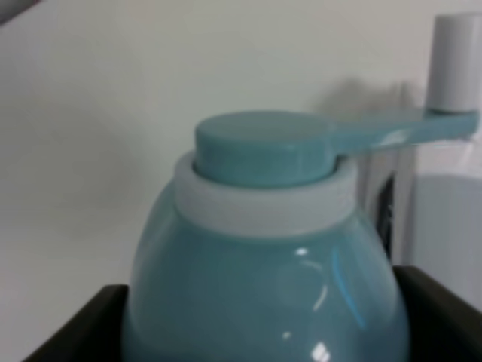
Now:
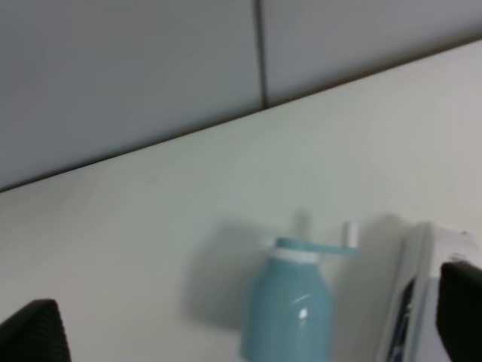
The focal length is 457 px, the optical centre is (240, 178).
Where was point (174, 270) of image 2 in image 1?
[58, 232]
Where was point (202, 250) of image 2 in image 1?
[89, 197]
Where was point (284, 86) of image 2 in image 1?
out of view
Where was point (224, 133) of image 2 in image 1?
[73, 16]
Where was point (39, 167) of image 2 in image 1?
out of view
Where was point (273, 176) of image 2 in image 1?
[162, 68]
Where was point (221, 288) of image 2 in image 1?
[129, 241]
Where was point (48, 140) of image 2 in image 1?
out of view
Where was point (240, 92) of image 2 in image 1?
out of view
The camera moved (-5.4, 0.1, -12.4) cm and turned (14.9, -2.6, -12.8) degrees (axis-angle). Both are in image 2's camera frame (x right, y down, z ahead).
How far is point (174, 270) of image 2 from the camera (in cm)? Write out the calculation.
In image 1: (58, 232)
Lens distortion: small
Without the rotation = (58, 232) rotated by (-14.9, 2.6, 12.8) degrees = (51, 314)
Disparity in x = 51 - 174 = -123 px
Pixels from centre = 51 - 240 = -189 px
Depth = (focal length * move right - pixels from centre * move ahead) / disparity = (457 * (-5.4) - (-189) * (-12.4)) / (-123) = (-2467.8 - 2343.6) / (-123) = -4811.4 / (-123) = 39.1 cm
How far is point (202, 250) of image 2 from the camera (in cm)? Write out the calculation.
In image 1: (89, 197)
Lens distortion: small
Without the rotation = (89, 197) rotated by (-14.9, 2.6, 12.8) degrees = (93, 285)
Disparity in x = 93 - 202 = -109 px
Pixels from centre = 93 - 240 = -147 px
Depth = (focal length * move right - pixels from centre * move ahead) / disparity = (457 * (-5.4) - (-147) * (-12.4)) / (-109) = (-2467.8 - 1822.8) / (-109) = -4290.6 / (-109) = 39.4 cm
